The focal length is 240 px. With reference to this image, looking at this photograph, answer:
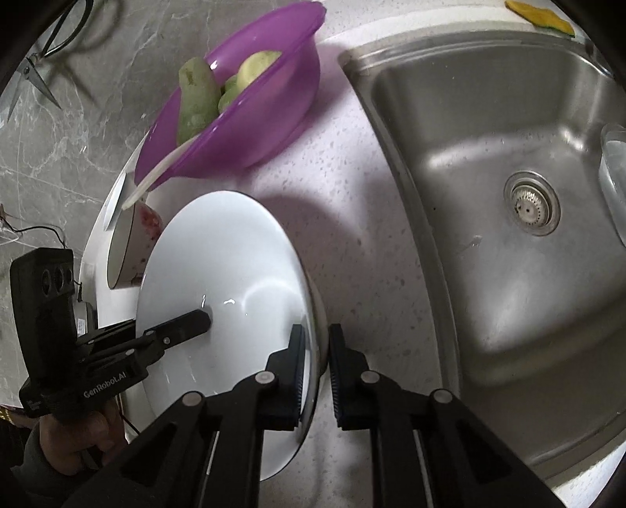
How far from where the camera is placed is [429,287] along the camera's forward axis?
0.365 feet

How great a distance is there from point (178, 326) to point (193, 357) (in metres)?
0.031

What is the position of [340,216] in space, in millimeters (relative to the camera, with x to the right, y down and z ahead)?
(15, -32, 141)

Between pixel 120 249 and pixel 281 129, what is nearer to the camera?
pixel 281 129

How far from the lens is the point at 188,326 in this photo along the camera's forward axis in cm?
15.1

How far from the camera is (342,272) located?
0.133 meters

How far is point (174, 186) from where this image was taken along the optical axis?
0.894 ft

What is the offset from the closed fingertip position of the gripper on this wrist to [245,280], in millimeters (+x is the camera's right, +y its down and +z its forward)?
(-48, -29, 27)

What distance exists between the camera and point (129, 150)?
0.964 feet

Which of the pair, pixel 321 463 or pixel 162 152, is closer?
pixel 321 463

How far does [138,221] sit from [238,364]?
17.4 cm

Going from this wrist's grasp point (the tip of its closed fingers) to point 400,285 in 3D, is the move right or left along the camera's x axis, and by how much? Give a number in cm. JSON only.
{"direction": "right", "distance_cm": 4.2}

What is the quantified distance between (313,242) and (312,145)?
76mm

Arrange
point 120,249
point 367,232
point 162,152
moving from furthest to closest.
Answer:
point 120,249 > point 162,152 > point 367,232

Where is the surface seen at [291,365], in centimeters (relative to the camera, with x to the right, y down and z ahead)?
(-0.9, 3.7, 8.9)

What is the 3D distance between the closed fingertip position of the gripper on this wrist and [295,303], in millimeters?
24

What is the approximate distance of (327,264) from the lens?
0.139m

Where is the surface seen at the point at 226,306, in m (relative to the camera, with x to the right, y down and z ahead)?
(-0.064, 0.026, 0.163)

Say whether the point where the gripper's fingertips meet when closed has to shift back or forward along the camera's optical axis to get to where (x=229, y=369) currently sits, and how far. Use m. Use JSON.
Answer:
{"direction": "forward", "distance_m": 0.026}

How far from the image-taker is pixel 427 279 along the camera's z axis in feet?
0.368

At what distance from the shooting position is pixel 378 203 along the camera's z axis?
130 mm

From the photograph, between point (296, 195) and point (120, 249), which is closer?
point (296, 195)

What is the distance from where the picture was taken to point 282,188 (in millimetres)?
168

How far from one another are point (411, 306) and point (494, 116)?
192 millimetres

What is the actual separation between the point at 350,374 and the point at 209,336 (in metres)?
0.124

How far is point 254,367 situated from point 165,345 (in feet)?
0.207

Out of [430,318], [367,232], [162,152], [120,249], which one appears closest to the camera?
[430,318]
